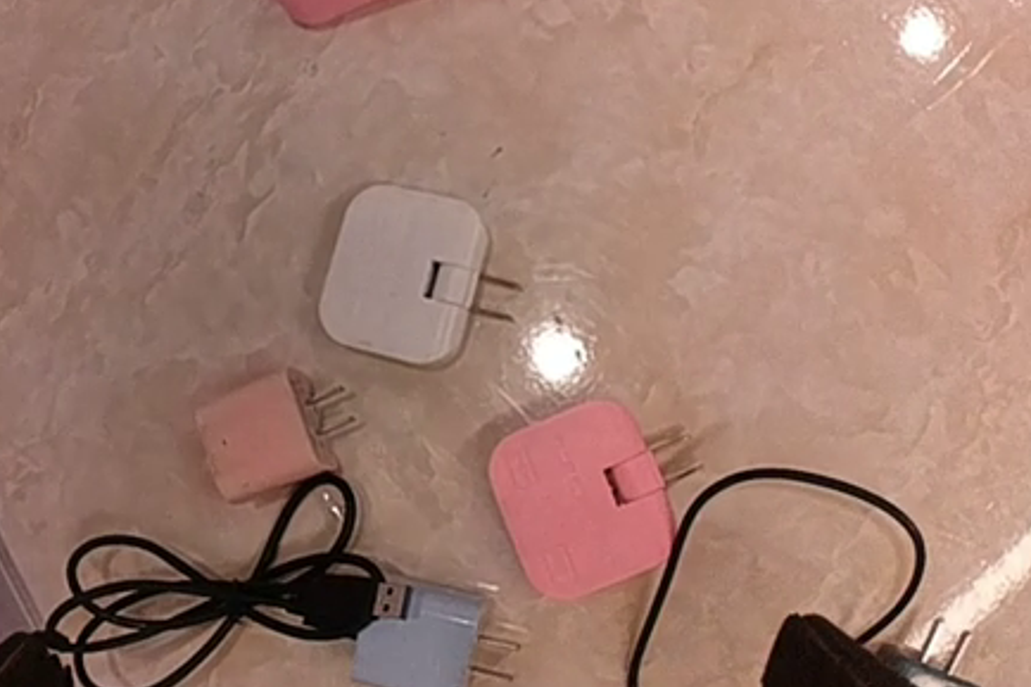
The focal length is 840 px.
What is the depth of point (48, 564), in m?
0.353
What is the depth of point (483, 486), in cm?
31.1
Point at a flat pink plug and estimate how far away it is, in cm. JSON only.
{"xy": [580, 498], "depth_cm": 28.6}
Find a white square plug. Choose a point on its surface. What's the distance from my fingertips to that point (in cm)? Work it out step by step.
Where the fingertips would meet: at (414, 680), depth ≈ 9.4 cm
White square plug: at (402, 272), depth ≈ 32.2 cm
Ahead = object depth - fingertip depth = 32.2 - 9.4 = 22.8 cm
Right of the fingertips ≈ -0.2 cm
Down from the fingertips ≈ -4.8 cm
Straight-line distance = √(ahead² + right² + down²) = √(22.8² + (-0.2)² + (-4.8)²) = 23.3 cm
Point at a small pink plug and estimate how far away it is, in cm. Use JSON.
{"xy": [260, 431], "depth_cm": 31.1}
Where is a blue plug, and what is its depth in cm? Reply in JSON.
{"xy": [421, 645], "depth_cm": 27.7}
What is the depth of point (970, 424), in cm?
26.6
